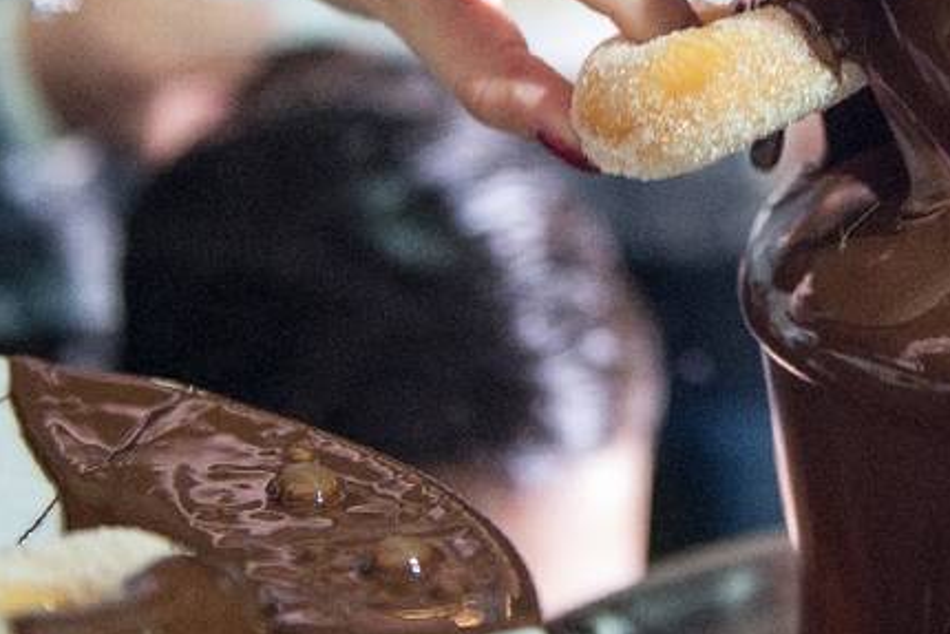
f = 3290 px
spatial distance the spot at pixel x=449, y=423 to the sugared doughnut piece near x=701, y=93: 2 ft.
the spot at pixel x=383, y=255 → the spot at pixel x=632, y=100 length: 2 ft.
sensor-to-sugared doughnut piece near x=701, y=93 distance: 2 ft.
